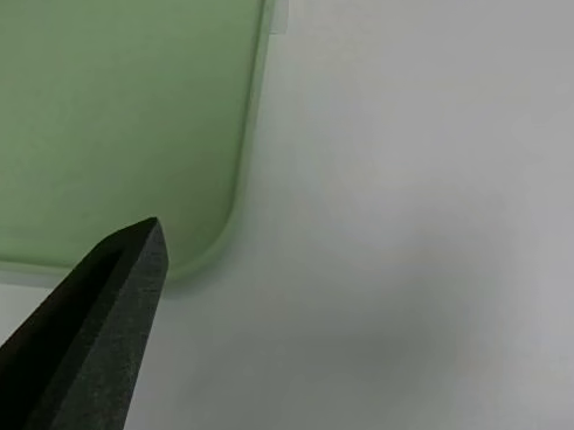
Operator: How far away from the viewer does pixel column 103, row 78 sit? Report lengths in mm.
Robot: About 316 mm
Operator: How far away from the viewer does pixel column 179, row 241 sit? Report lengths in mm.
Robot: About 292 mm
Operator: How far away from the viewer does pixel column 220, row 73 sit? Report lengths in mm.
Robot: About 310 mm
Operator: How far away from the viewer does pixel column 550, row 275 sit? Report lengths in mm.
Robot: About 271 mm
